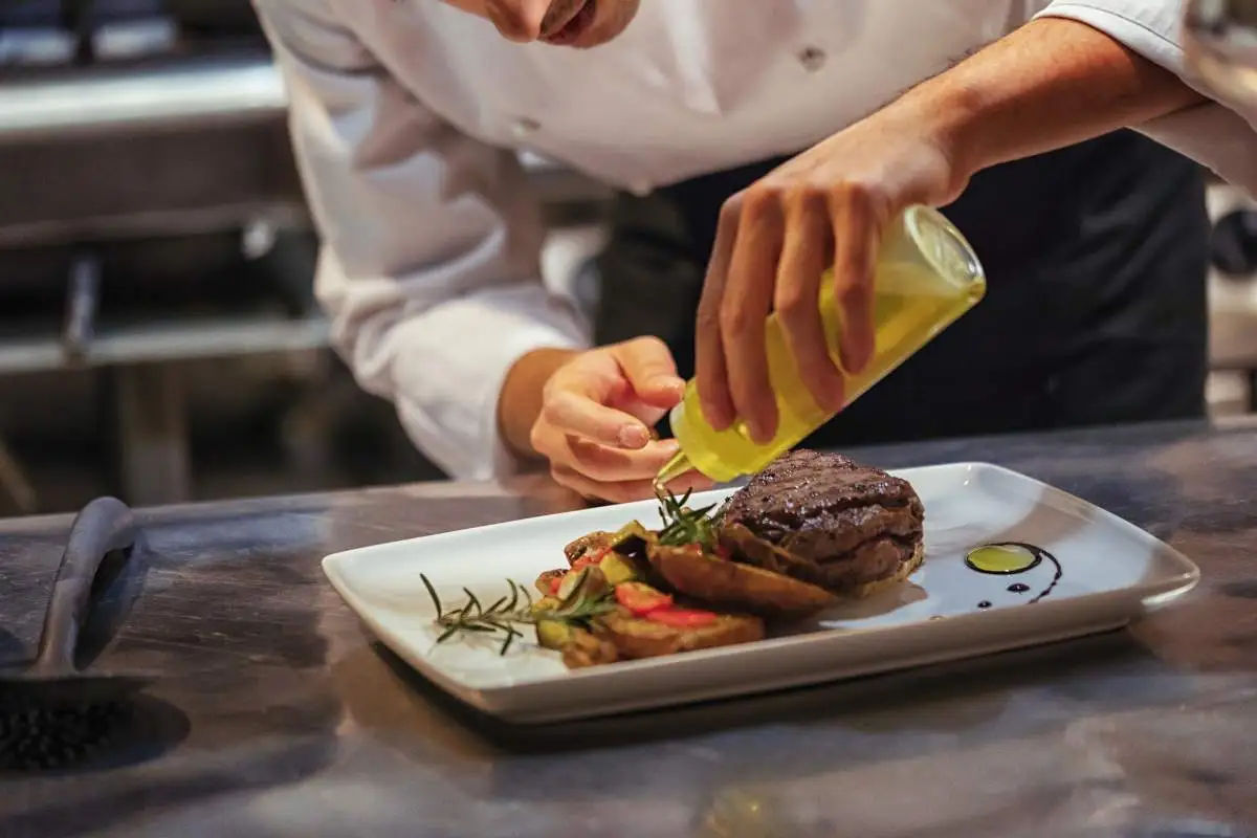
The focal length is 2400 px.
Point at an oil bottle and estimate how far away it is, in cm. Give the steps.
Location: (901, 327)
Endpoints: (658, 485), (967, 244)
Apparent size = √((967 − 658)² + (485 − 244)²) = 392 px
True size ≈ 16.1 cm
Depth = focal length × true size / apparent size = 2400 × 16.1 / 392 = 98.6 cm
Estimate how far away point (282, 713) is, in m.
0.97
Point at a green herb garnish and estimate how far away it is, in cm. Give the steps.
Location: (511, 613)
Endpoints: (436, 618), (615, 609)
Apparent size = √((615 − 436)² + (618 − 609)²) = 179 px
True size ≈ 7.5 cm
Depth = focal length × true size / apparent size = 2400 × 7.5 / 179 = 100.6 cm
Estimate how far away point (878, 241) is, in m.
0.97
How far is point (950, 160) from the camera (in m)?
1.03
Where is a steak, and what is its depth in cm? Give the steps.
Location: (832, 521)
Endpoints: (736, 492), (920, 546)
Apparent size = √((920 − 736)² + (546 − 492)²) = 192 px
True size ≈ 8.4 cm
Depth = focal length × true size / apparent size = 2400 × 8.4 / 192 = 105.0 cm
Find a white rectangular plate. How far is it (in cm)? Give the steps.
Location: (794, 659)
Endpoints: (373, 627), (1196, 571)
Apparent size = √((1196 − 373)² + (627 − 571)²) = 825 px
True size ≈ 35.3 cm
Depth = focal length × true size / apparent size = 2400 × 35.3 / 825 = 102.7 cm
